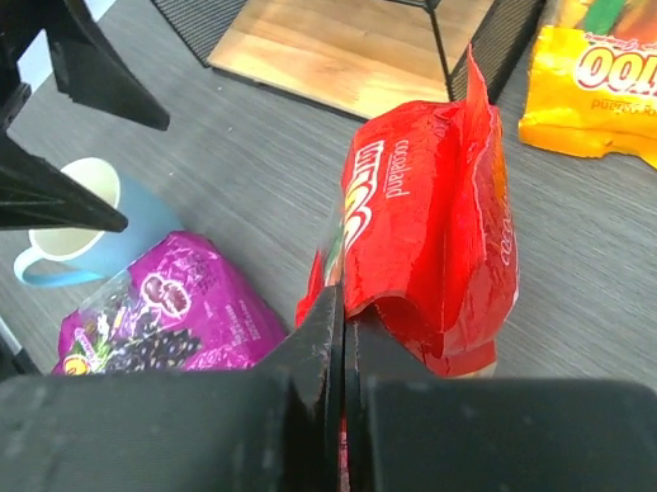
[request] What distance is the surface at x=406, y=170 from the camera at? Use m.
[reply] 0.135 meters
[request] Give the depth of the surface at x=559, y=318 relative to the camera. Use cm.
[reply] 32.8 centimeters
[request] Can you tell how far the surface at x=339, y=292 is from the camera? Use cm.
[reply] 13.0 centimeters
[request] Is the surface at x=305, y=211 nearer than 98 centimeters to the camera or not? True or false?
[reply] True
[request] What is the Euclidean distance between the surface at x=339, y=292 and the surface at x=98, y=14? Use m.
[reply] 0.657 meters
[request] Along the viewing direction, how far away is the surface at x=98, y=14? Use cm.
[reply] 63.4 centimeters
